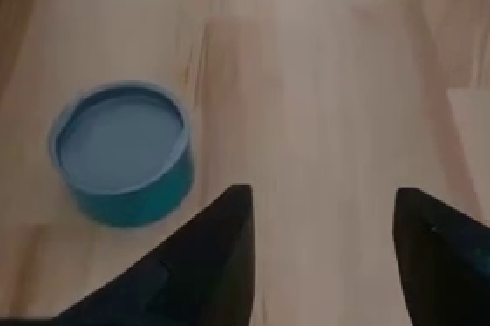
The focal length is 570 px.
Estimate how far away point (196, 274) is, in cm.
6.9
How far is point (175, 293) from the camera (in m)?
0.064
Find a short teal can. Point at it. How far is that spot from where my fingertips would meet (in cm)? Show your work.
Where the fingertips would meet: at (334, 219), depth ≈ 11.0 cm
Short teal can: at (122, 152), depth ≈ 25.8 cm
Ahead = object depth - fingertip depth = 25.8 - 11.0 = 14.8 cm
Right of the fingertips ≈ -8.3 cm
Down from the fingertips ≈ -0.4 cm
Distance = √(ahead² + right² + down²) = √(14.8² + (-8.3)² + (-0.4)²) = 17.0 cm
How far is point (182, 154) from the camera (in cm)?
25.6
